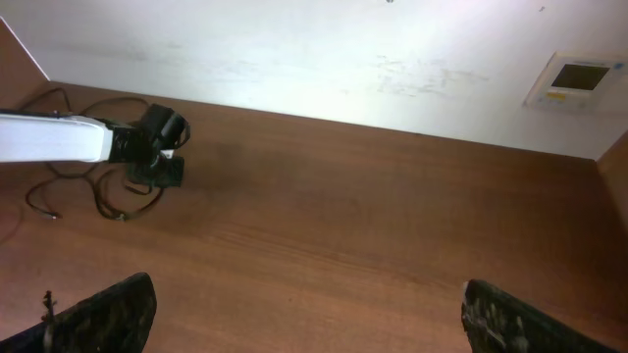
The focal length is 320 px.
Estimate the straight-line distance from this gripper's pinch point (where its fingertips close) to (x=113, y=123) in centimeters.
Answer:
52.2

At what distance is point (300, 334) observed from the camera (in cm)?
54.0

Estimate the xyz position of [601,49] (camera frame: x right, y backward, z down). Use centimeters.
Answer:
(56.0, -61.0, -24.3)

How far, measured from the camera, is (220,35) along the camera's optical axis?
0.77 meters

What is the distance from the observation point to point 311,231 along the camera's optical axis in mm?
668

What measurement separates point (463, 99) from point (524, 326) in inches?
30.92

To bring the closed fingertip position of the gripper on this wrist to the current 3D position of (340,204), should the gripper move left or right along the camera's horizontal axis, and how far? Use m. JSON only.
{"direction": "right", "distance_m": 0.065}

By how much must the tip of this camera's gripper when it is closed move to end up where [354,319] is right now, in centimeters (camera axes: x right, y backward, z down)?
(7.7, -46.2, 21.7)

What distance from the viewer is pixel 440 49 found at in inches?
26.75

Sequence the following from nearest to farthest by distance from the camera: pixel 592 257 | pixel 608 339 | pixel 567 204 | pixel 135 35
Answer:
pixel 608 339, pixel 592 257, pixel 567 204, pixel 135 35

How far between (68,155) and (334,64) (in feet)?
1.86

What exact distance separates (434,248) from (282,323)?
1.088 ft

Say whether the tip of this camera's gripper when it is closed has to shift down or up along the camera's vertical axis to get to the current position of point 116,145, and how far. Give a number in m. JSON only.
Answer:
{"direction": "up", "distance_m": 0.079}

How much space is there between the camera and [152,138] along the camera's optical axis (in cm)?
54.0

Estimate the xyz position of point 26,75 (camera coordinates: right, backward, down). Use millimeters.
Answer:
(-867, -964, -304)

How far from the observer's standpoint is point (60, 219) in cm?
69.1

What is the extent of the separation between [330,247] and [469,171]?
40.4 centimetres

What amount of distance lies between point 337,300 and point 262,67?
1.913 ft

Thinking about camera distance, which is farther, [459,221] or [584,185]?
[584,185]

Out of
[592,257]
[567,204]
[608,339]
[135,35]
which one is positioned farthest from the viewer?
[135,35]

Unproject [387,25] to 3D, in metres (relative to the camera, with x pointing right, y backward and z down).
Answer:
(0.160, -0.668, -0.315)

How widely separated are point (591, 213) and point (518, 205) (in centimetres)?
15.5

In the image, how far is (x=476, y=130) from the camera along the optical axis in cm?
81.5

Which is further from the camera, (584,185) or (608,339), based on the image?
(584,185)

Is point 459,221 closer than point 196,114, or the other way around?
point 459,221

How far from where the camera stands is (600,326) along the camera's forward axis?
0.55 m

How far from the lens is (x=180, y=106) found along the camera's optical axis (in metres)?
0.94
